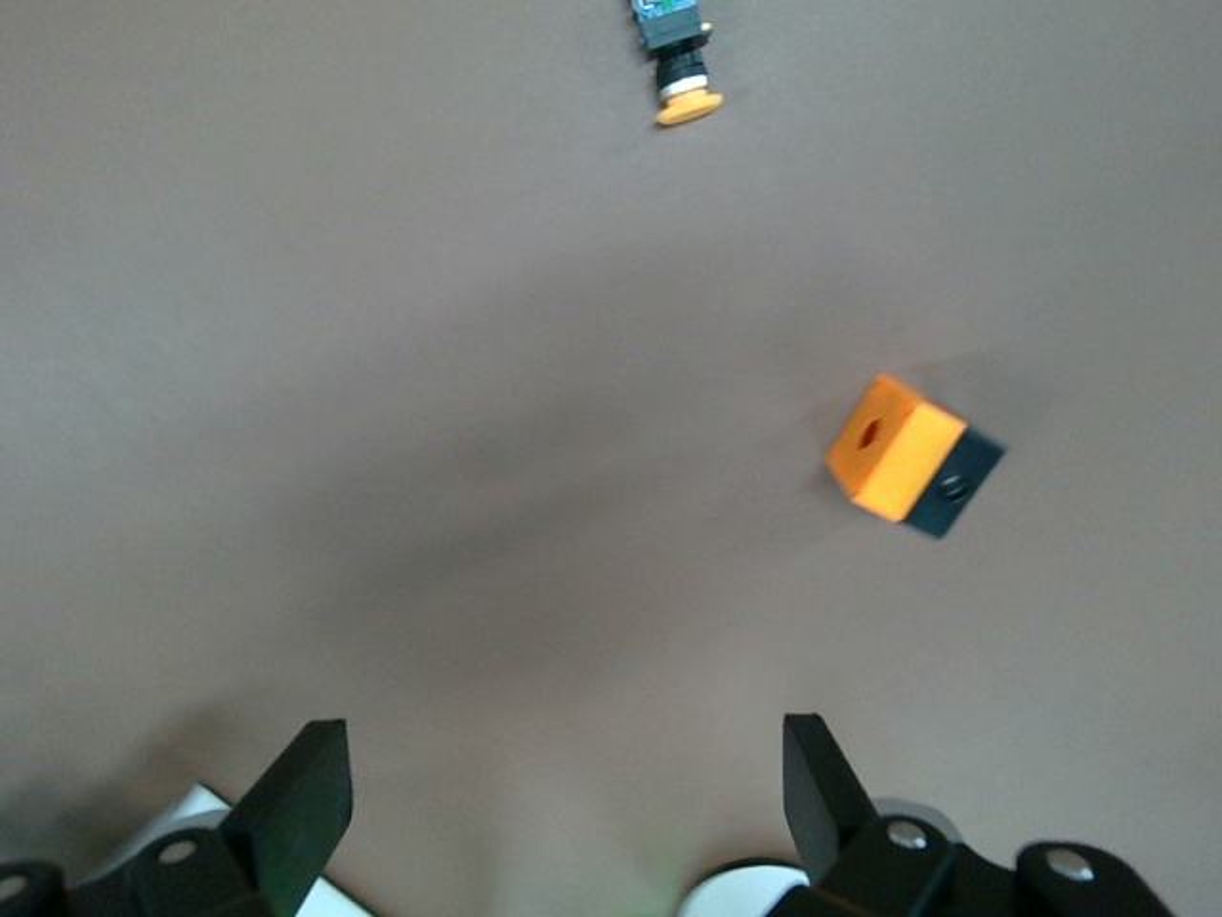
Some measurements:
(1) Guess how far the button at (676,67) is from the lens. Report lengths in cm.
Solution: Approx. 41.1 centimetres
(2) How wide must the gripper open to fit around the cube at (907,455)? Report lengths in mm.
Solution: Approx. 92 millimetres
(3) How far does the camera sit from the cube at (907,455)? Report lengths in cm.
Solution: Approx. 44.5 centimetres
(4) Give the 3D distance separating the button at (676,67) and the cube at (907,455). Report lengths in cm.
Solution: Approx. 26.2 centimetres
